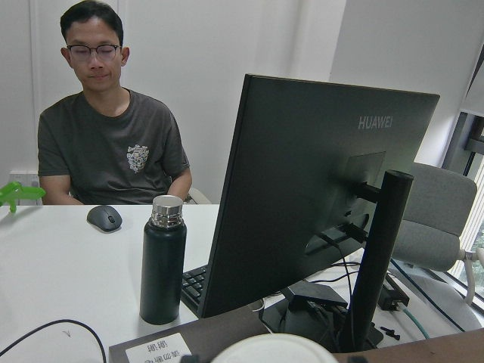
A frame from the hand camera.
Can the hand, opened 8.9 centimeters, get around the bottle?
A. Yes B. No
Answer: A.
what is distance of the bottle to the camera
A. 56.0 centimeters B. 27.8 centimeters
Answer: A.
The bottle: how long?
A. 23.0 centimeters B. 10.5 centimeters
Answer: A.
